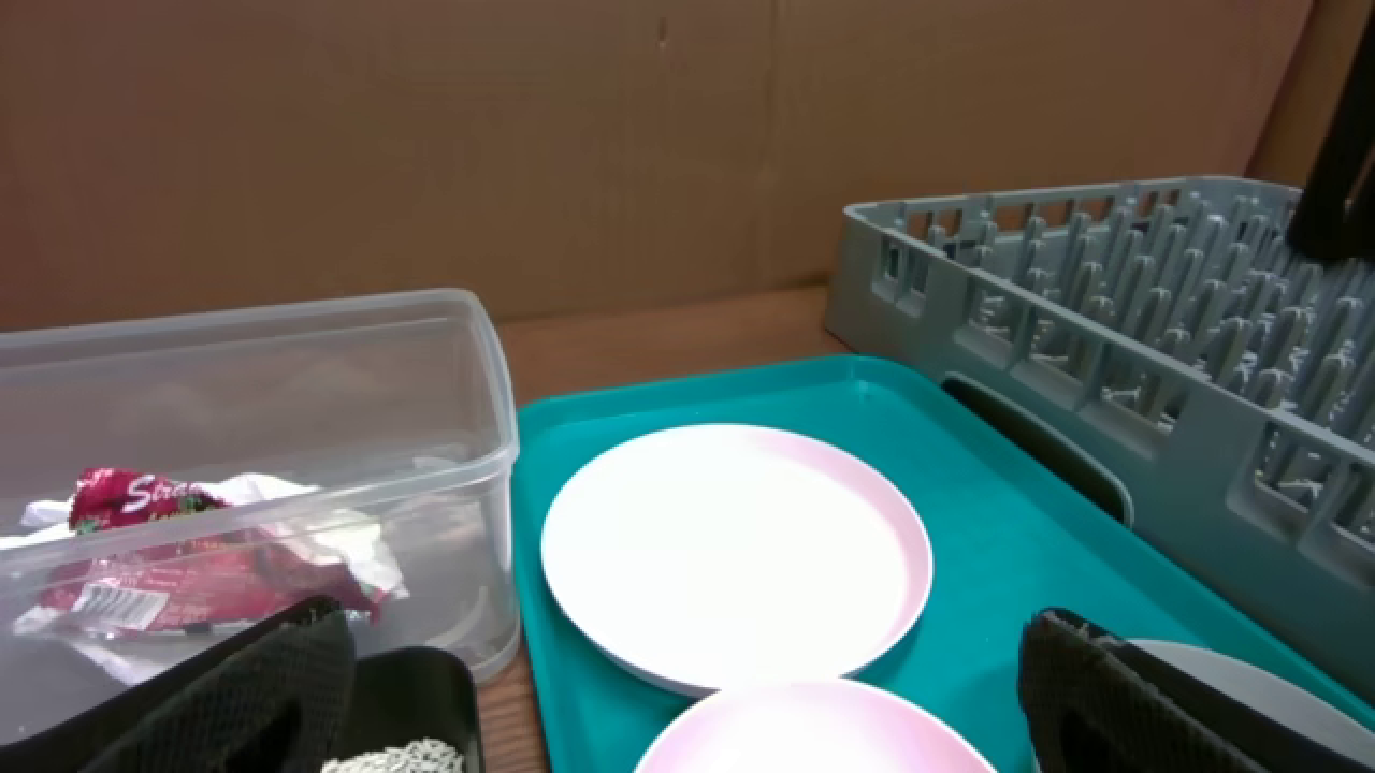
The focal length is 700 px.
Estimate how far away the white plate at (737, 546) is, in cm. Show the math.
True span ≈ 18.4 cm
Edges: (549, 581), (921, 529)
Apparent span = √((921 - 549)² + (581 - 529)²) = 376 px
Depth = focal length · true span / apparent span = 700 · 18.4 / 376 = 34.3 cm
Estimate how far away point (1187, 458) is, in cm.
33.7
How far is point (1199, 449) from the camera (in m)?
0.330
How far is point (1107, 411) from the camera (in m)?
0.381
